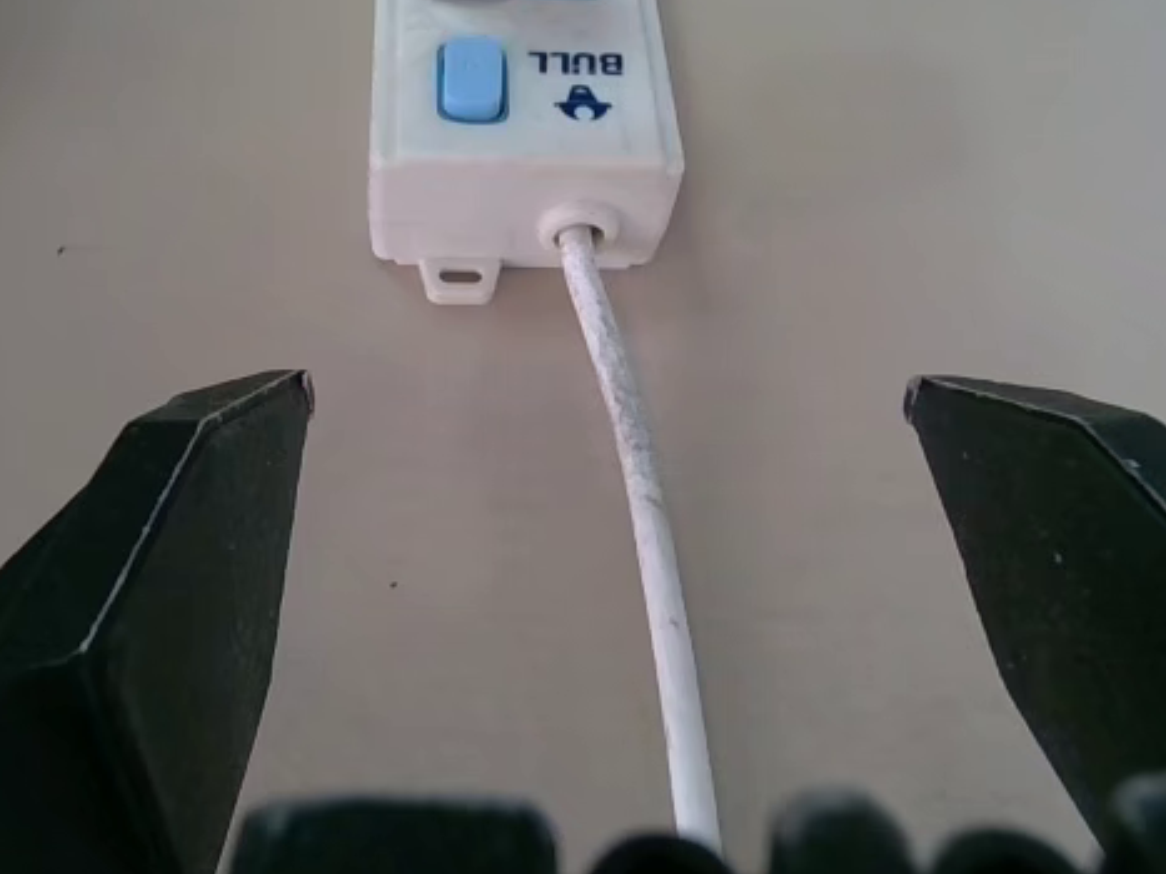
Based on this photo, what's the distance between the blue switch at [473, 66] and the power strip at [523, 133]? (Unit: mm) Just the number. 16
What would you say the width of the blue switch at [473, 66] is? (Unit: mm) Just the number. 13
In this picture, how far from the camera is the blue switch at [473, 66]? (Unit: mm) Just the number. 188
